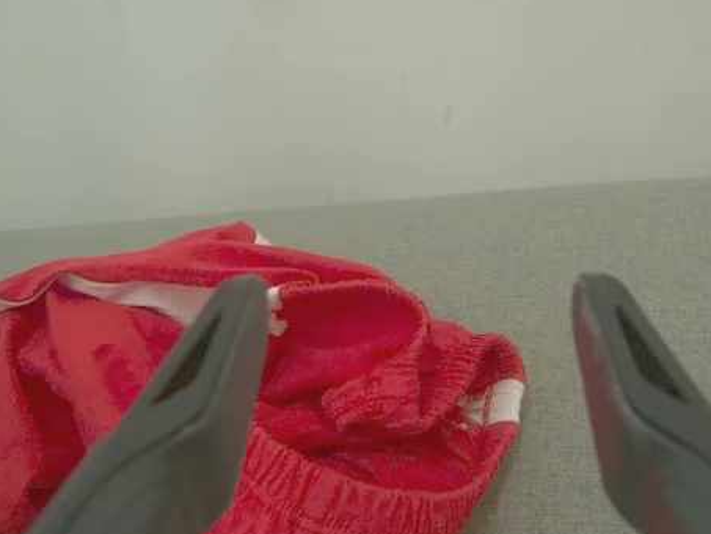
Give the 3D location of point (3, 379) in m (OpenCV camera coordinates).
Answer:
(-0.119, 0.038, 0.278)

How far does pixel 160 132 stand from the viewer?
67.2cm

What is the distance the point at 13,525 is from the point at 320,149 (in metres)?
0.424

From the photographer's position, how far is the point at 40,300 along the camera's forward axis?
292mm

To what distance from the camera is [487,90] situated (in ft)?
1.897

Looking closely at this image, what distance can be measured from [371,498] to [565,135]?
42.9 cm

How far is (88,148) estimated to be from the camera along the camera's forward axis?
0.698m

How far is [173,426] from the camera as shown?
0.269ft

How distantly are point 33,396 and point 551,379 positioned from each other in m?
0.187

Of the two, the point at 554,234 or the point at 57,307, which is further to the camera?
the point at 554,234

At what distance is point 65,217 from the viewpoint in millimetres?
748

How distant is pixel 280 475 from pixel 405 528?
0.038 meters

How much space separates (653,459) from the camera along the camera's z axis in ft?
0.249

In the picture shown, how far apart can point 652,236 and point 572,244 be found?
0.041 meters

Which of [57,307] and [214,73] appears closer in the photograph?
[57,307]

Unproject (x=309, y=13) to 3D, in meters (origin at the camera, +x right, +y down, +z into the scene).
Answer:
(-0.035, -0.193, 0.581)

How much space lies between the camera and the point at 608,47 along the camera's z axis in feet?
1.760

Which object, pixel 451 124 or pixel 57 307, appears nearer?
pixel 57 307

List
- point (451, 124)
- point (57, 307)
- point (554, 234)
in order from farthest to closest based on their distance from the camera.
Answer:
point (451, 124)
point (554, 234)
point (57, 307)

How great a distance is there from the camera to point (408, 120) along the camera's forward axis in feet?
1.996

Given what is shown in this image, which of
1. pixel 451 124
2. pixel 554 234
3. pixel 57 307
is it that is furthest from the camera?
pixel 451 124

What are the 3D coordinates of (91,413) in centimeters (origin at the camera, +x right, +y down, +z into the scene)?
(-8.0, 4.4, 24.9)

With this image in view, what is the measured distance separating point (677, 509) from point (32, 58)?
2.281ft
